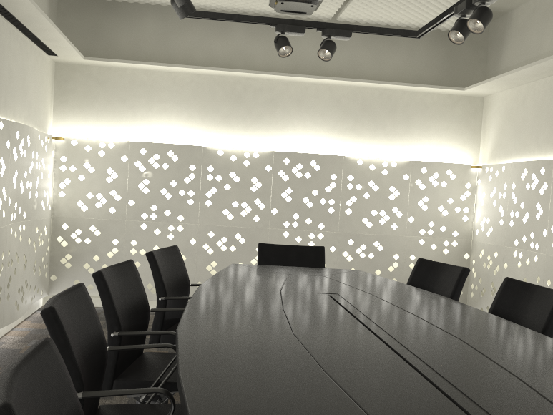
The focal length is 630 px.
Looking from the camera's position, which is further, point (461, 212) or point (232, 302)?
point (461, 212)

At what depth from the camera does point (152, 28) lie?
5322 mm

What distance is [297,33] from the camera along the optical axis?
3798 mm

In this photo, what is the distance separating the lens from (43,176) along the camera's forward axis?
4819 mm

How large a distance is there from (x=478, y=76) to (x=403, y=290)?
337 cm

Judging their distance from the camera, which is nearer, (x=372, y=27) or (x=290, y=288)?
(x=290, y=288)

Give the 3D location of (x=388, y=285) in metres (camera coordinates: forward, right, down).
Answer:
(3.08, 0.54, 0.38)

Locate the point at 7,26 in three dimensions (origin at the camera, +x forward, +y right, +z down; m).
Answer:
(3.96, -1.68, -1.13)

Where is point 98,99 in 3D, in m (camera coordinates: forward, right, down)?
(5.29, -1.49, -0.90)

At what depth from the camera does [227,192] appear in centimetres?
530

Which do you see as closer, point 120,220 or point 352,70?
point 120,220

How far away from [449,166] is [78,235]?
318 cm

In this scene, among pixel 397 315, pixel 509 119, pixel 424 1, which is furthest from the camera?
pixel 509 119

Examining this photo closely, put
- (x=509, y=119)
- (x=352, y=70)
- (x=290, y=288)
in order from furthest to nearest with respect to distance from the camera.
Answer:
(x=352, y=70), (x=509, y=119), (x=290, y=288)

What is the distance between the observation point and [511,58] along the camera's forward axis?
5.23 metres

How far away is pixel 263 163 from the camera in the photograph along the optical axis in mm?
5334

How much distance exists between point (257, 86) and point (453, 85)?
5.69ft

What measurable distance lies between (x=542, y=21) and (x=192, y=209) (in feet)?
10.0

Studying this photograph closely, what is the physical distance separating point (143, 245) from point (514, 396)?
4.16m

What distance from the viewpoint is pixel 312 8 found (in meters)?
4.12

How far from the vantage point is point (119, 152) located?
5.19 meters

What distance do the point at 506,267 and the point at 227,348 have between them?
154 inches

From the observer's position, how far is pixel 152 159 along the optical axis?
5361 millimetres
